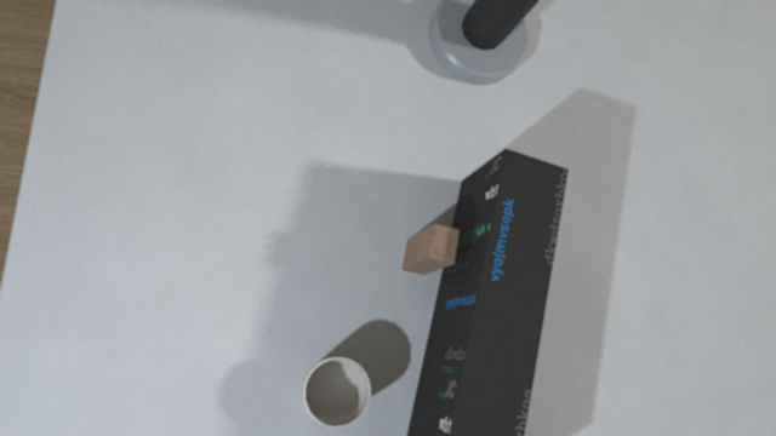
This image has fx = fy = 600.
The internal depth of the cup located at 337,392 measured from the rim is 1.2 inches.
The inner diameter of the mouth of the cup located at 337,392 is 1.8 inches.
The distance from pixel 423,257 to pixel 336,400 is 5.0 inches.
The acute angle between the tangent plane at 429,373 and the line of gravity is 0 deg.
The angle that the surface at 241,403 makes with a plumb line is 90 deg.
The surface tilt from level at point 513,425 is 0 deg.
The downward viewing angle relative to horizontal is 72 deg.
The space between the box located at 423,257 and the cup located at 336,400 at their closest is 3.3 inches.
